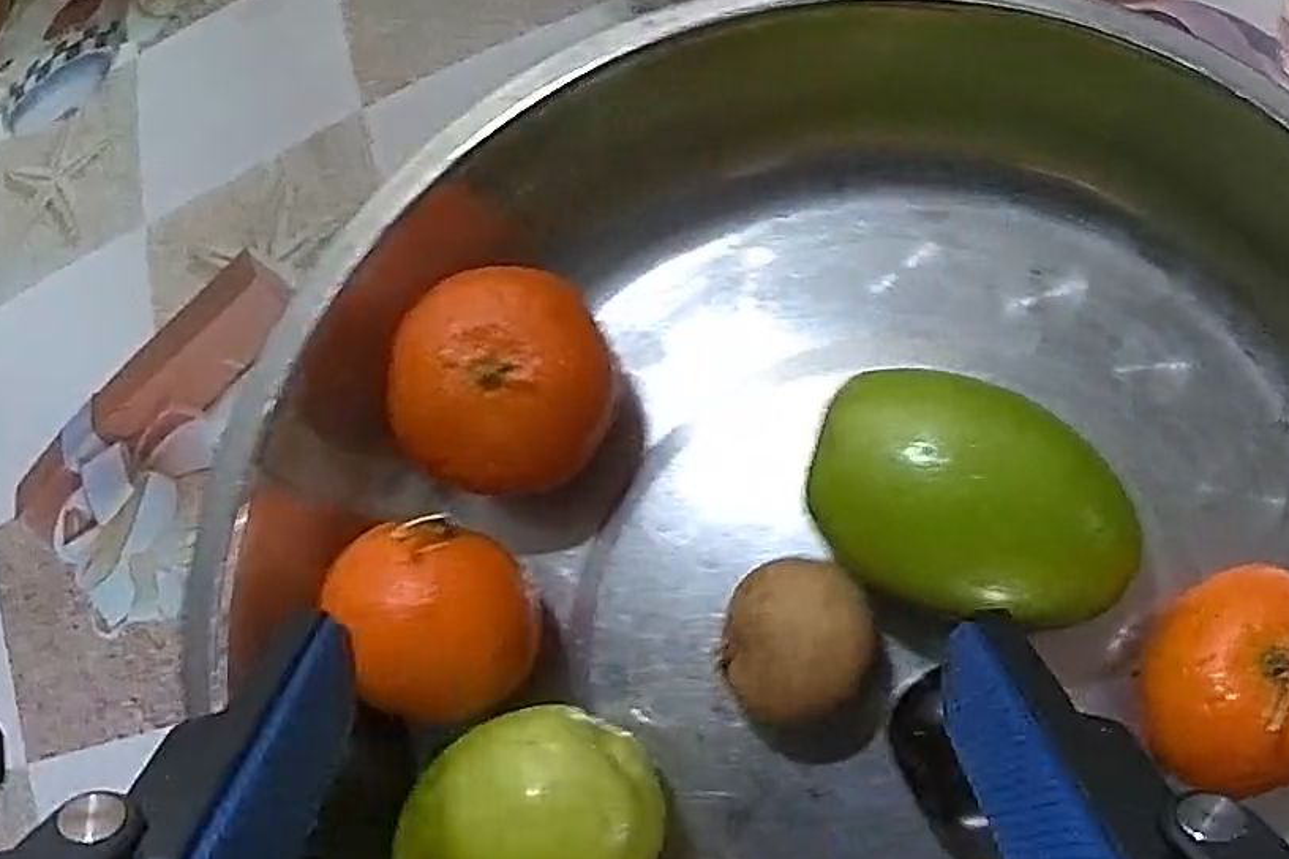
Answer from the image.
Does the green fruit seen at 948,493 have a width smaller than 6 centimeters?
Yes
Which direction must the green fruit seen at 948,493 be moved, horizontally, to be centred in the photograph?
Left
